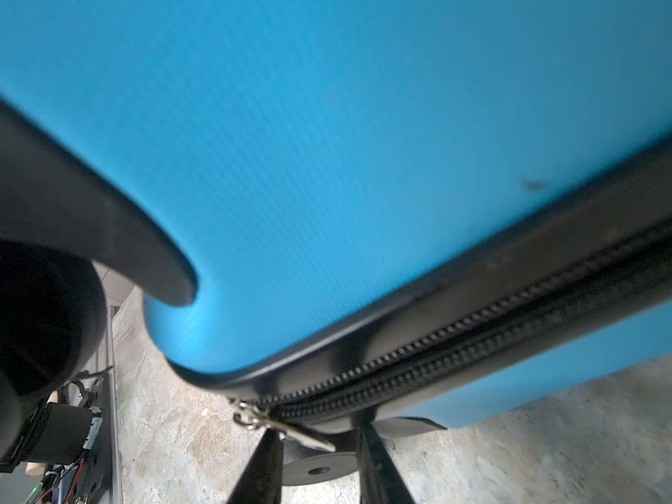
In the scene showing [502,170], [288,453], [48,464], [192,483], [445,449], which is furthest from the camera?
[48,464]

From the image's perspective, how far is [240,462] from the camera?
23.3 centimetres

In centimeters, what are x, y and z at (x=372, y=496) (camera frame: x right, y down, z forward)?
(0.8, 5.1, 6.6)

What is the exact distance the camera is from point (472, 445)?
0.503ft

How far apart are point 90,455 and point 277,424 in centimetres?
46.5

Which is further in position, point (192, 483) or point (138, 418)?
point (138, 418)

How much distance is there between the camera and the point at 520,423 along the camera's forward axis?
0.485 feet

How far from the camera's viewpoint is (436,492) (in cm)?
15.2

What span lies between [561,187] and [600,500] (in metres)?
0.144

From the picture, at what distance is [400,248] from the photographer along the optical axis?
0.161 ft

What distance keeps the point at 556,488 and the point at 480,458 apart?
2.9 centimetres

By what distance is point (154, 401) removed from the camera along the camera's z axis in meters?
0.355

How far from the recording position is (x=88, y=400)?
43.9 cm

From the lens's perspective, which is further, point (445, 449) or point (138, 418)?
point (138, 418)

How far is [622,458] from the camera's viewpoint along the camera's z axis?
0.125 m

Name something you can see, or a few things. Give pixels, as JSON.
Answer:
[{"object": "luggage", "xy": [317, 141]}]

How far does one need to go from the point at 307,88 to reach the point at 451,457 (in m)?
0.178

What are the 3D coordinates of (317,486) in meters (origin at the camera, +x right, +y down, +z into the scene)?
(-0.012, 0.141, 0.187)
